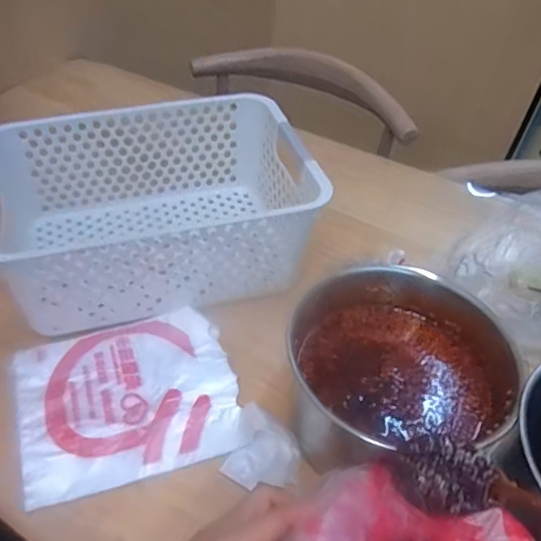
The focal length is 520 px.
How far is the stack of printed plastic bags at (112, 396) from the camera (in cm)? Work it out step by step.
Edges: (17, 435), (236, 378)
Actual size ≈ 19.4 cm
Apparent size = √((236 - 17)² + (435 - 378)²) = 226 px
Distance from the camera = focal length × actual size / apparent size = 520 × 19.4 / 226 = 44.6 cm
